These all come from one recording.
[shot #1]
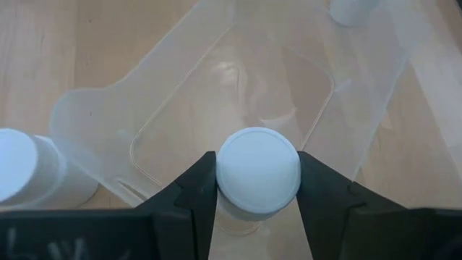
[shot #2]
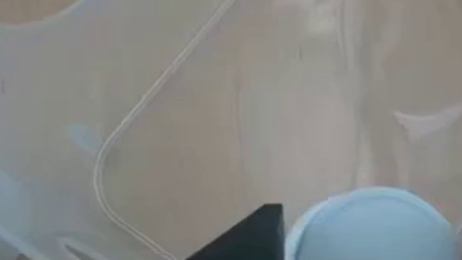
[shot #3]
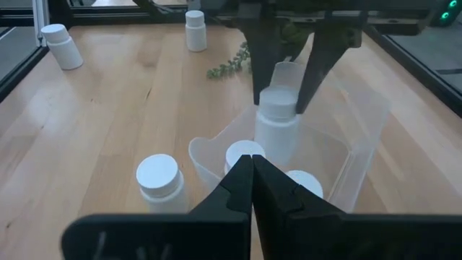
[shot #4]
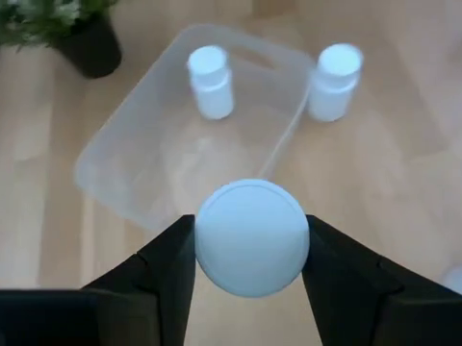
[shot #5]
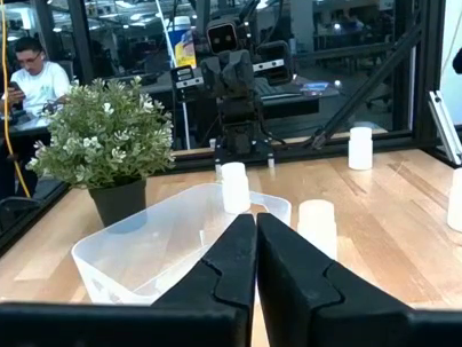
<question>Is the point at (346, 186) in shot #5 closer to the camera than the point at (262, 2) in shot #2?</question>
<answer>no</answer>
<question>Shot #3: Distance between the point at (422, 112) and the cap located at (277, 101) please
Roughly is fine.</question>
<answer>30 centimeters</answer>
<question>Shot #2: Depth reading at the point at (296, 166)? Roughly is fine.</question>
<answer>18 centimeters</answer>
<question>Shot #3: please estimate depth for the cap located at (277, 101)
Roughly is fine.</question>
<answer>20 centimeters</answer>
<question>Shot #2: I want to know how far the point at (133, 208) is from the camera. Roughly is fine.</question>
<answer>18 centimeters</answer>
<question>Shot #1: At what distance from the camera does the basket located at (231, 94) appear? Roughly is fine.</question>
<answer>21 centimeters</answer>
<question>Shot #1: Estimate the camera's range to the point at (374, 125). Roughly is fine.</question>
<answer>22 centimeters</answer>
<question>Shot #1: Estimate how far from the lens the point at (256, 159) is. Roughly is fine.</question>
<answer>10 centimeters</answer>
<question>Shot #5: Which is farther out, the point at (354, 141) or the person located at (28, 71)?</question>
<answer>the person located at (28, 71)</answer>
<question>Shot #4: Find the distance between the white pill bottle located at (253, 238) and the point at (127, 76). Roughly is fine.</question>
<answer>36 centimeters</answer>
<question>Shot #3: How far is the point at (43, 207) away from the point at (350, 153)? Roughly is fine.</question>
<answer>37 centimeters</answer>
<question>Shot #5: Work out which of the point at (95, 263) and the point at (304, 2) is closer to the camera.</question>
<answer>the point at (95, 263)</answer>
